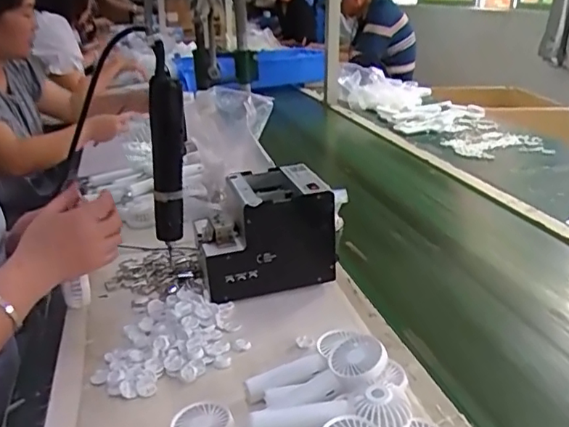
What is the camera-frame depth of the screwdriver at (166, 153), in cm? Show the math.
Edges: (161, 40), (172, 241)
Physical span across the line of sight ≈ 23.8 cm
Span in pixels = √((172 - 161)² + (241 - 40)²) = 201 px
Focal length ≈ 550 px
Depth = focal length × physical span / span in pixels = 550 × 23.8 / 201 = 65.1 cm
